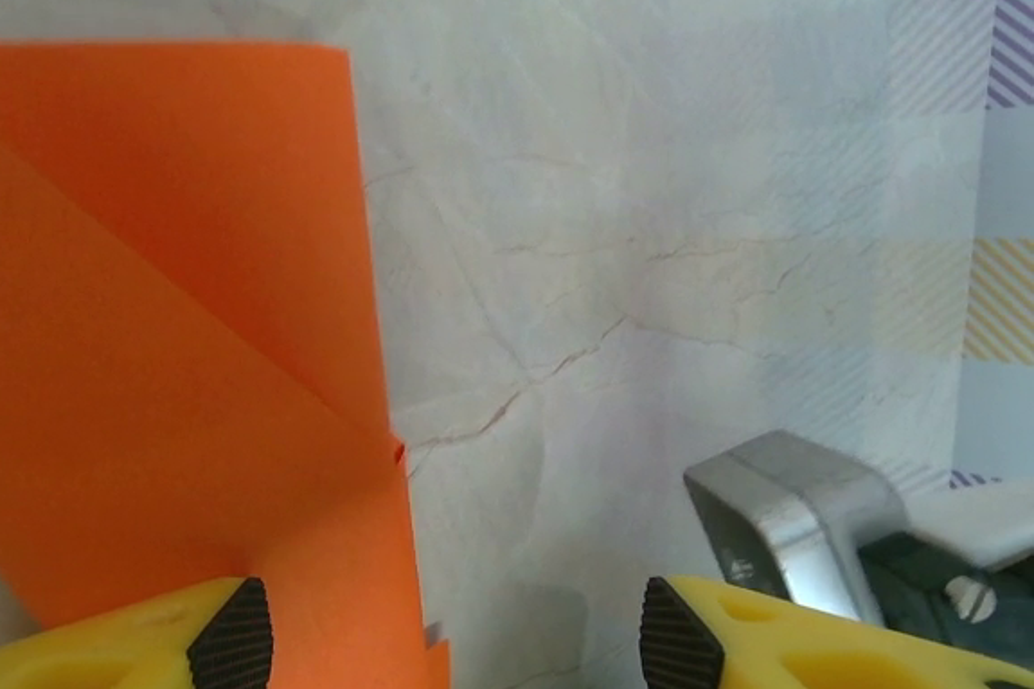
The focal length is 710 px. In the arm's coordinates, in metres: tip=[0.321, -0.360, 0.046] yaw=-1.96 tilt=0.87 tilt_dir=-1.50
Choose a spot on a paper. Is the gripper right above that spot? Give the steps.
Paper: pixel (153, 380)
Where the gripper would land: (342, 562)
Offset right in the picture ≈ -0.026 m
Offset up in the picture ≈ 0.032 m
Picture right, in the arm's axes = (cos(yaw), sin(yaw)) = (cos(-1.96), sin(-1.96)) = (-0.379, -0.925)
Picture up, in the arm's axes = (-sin(yaw), cos(yaw)) = (0.925, -0.379)
Move = offset right × picture right + offset up × picture up = -0.026 × (-0.379, -0.925) + 0.032 × (0.925, -0.379) = (0.039, 0.012) m
Target = tip + move = (0.321, -0.360) + (0.039, 0.012) = (0.360, -0.348) m
Length of the move = √(0.039² + 0.012²) = 0.041 m
Lined up (within 0.02 m)? 0.041 ≥ 0.02, so no
